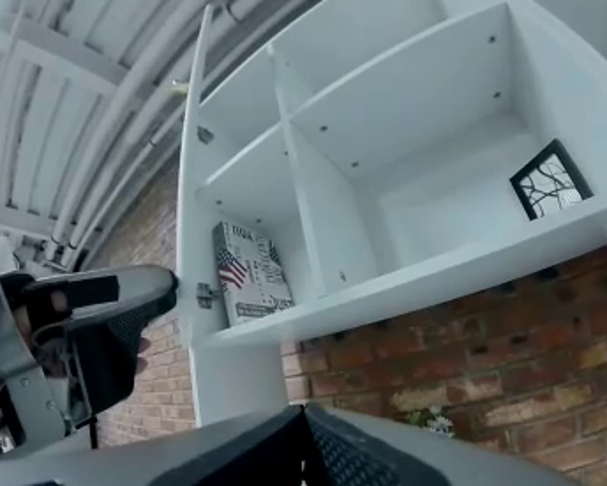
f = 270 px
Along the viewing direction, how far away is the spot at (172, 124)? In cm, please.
The camera is 135 cm from the spot at (172, 124).

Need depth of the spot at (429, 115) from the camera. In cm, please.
45 cm or so.

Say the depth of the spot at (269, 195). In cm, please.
I'd say 59 cm.

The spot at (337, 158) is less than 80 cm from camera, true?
Yes.

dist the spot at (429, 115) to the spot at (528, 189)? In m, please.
Best guess: 0.22 m.

